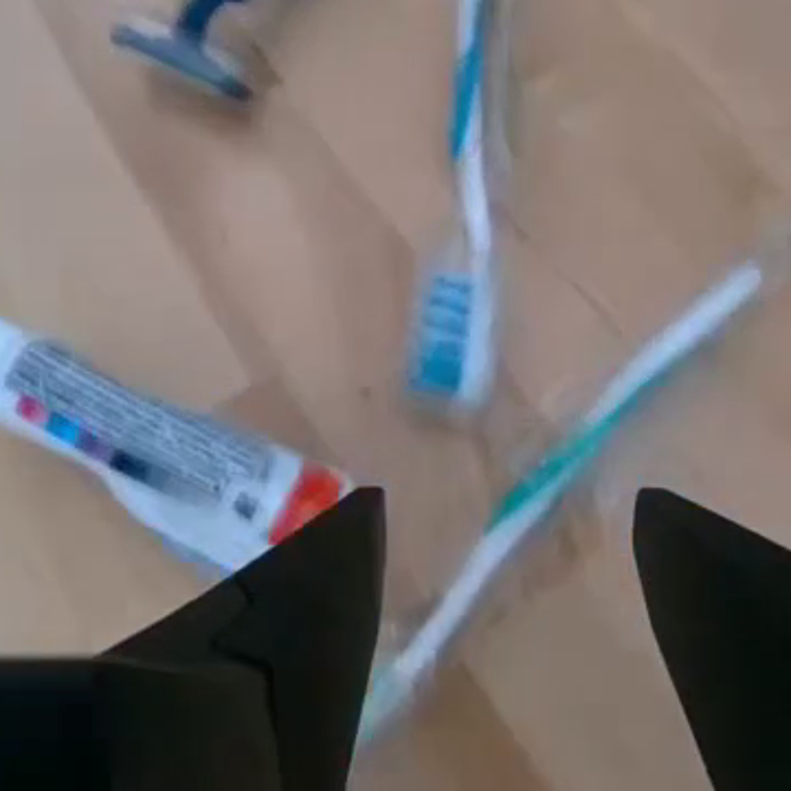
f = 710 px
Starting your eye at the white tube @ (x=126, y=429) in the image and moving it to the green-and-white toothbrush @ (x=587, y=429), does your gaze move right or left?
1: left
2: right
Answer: 2: right
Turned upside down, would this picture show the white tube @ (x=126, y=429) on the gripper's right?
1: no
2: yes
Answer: 2: yes
